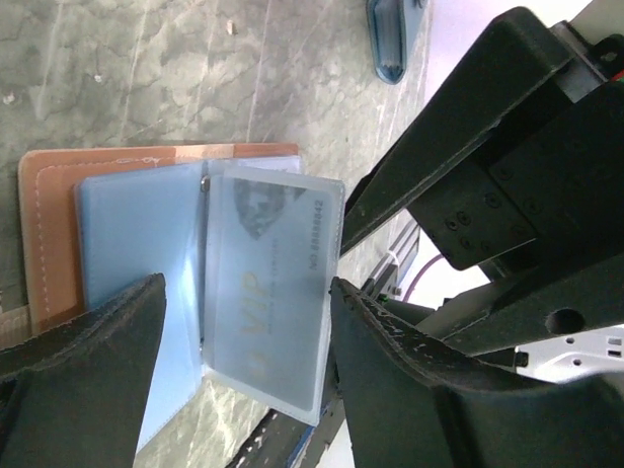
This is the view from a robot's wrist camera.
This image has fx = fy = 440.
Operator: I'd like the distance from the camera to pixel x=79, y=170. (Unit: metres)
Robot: Roughly 0.116 m from the viewpoint.
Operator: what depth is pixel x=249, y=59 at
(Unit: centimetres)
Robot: 19.7 cm or so.
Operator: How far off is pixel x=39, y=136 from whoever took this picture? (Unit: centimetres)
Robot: I'd estimate 10.9 cm.
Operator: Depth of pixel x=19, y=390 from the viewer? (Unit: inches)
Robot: Its depth is about 2.3 in.
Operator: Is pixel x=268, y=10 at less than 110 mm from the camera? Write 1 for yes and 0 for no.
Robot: 0
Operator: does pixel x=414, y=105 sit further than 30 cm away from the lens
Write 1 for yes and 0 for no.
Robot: 1
